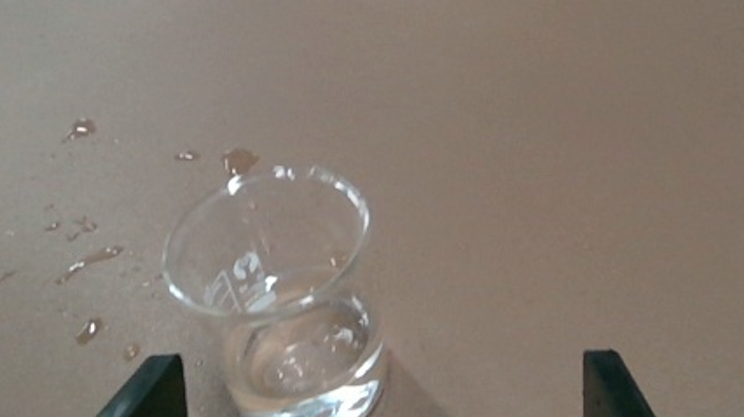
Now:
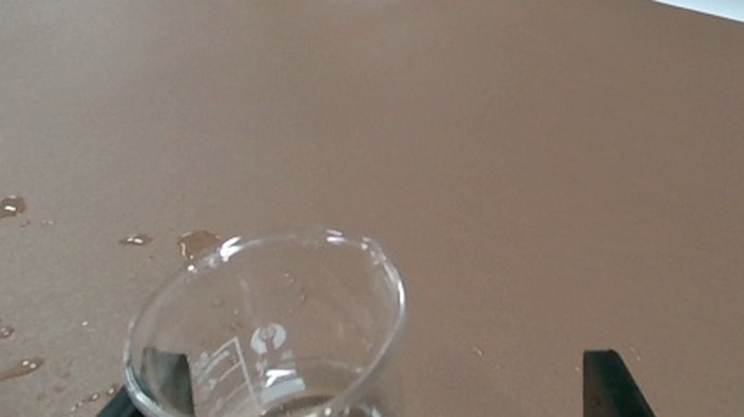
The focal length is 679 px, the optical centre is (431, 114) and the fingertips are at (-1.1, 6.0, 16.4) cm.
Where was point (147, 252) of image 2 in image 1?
[197, 166]
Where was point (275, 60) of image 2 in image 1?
out of view
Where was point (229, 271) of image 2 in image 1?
[244, 199]
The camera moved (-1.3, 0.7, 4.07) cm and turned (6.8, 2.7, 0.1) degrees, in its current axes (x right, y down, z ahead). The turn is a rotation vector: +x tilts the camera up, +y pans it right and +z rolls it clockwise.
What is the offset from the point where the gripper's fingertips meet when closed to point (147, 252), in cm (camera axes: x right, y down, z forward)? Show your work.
In image 1: (197, 166)
Lens distortion: small
Without the rotation = (197, 166) rotated by (-6.8, -2.7, -0.1) degrees = (156, 250)
Parallax in x = 156 − 147 = 9 px, too small to triangulate
Depth ≈ 23.5 cm
Right of the camera = (x − centre x) × depth ÷ focal length = (147 − 431) × 23.5 ÷ 679 = -9.8 cm
Down from the camera = (y − centre y) × depth ÷ focal length = (252 − 114) × 23.5 ÷ 679 = 4.8 cm
Offset = (right, down, depth) − fingertips = (-9.8, 4.8, 23.5) − (-1.1, 6.0, 16.4) = (-8.7, -1.2, 7.1) cm
Between the fingers? no
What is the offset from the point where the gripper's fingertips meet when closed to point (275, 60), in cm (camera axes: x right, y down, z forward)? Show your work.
In image 1: out of view, so can't triangulate
Depth ≈ 36.4 cm
Right of the camera = (x − centre x) × depth ÷ focal length = (275 − 431) × 36.4 ÷ 679 = -8.4 cm
Down from the camera = (y − centre y) × depth ÷ focal length = (60 − 114) × 36.4 ÷ 679 = -2.9 cm
Offset = (right, down, depth) − fingertips = (-8.4, -2.9, 36.4) − (-1.1, 6.0, 16.4) = (-7.3, -8.9, 20.0) cm
Between the fingers? no
